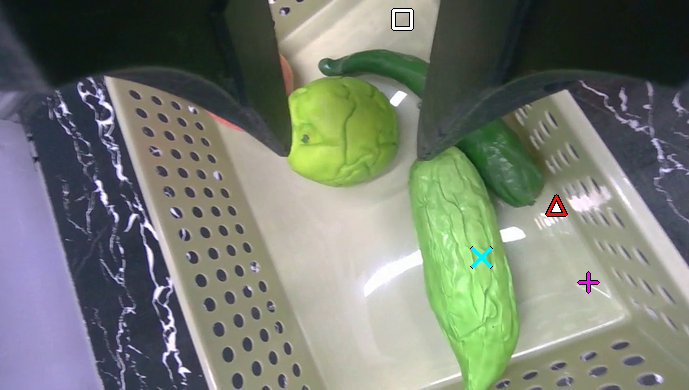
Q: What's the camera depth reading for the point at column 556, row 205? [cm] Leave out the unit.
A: 19.4
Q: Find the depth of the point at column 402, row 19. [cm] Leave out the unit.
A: 23.3
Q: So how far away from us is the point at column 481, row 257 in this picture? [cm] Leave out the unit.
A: 16.8
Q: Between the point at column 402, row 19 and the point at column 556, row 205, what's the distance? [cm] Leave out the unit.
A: 15.1
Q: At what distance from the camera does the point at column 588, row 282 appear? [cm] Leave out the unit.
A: 18.8
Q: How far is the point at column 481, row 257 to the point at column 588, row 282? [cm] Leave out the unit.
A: 7.1
